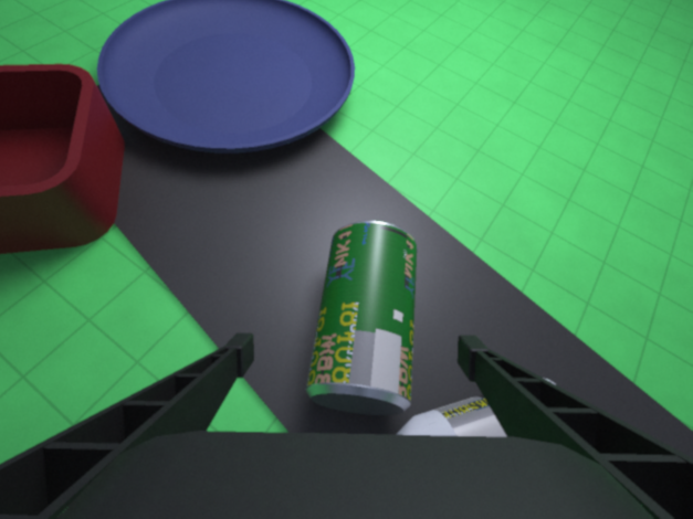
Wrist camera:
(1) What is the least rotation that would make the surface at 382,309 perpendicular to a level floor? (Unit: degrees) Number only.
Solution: 79
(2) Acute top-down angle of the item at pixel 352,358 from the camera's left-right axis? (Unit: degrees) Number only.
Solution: 83
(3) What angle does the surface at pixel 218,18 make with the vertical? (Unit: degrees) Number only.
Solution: 69
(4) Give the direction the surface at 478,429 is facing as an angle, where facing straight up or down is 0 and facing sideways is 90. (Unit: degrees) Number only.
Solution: 16
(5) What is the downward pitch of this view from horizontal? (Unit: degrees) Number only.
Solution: 60
